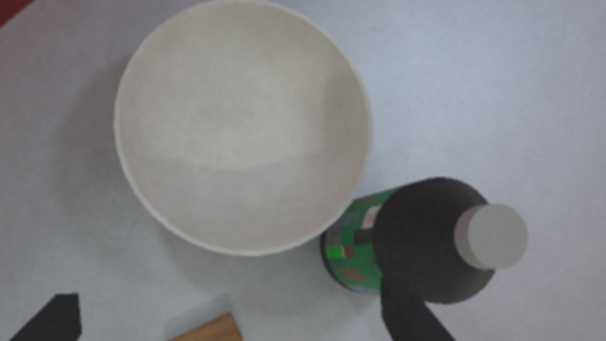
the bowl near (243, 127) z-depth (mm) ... 460
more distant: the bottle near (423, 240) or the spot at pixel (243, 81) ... spot at pixel (243, 81)
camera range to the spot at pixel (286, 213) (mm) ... 441
